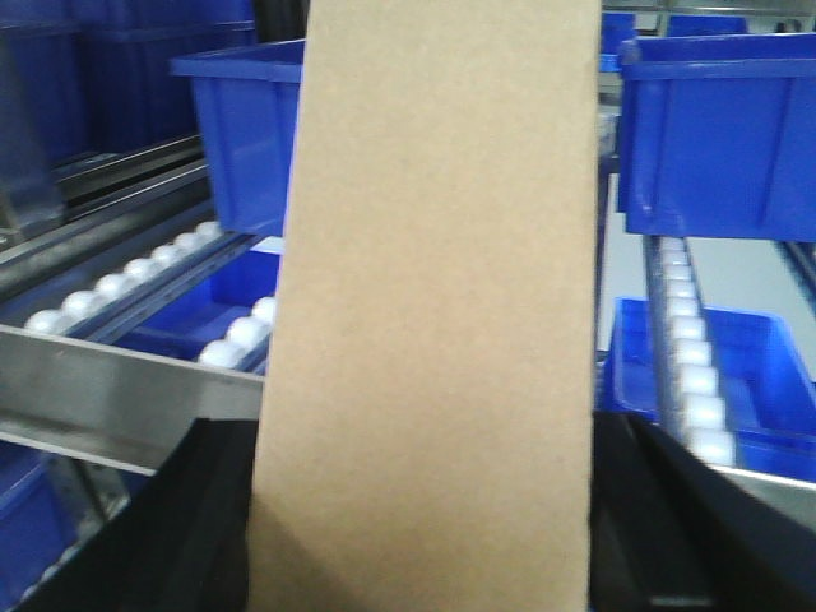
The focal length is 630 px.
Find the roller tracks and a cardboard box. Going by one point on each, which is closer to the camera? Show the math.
Roller tracks: pixel (687, 369), depth ≈ 45.0 cm
Cardboard box: pixel (432, 293), depth ≈ 9.7 cm
Depths: 9.7 < 45.0
Closer: cardboard box
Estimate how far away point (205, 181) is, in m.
0.788
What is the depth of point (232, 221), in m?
0.669
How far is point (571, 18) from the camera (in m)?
0.101
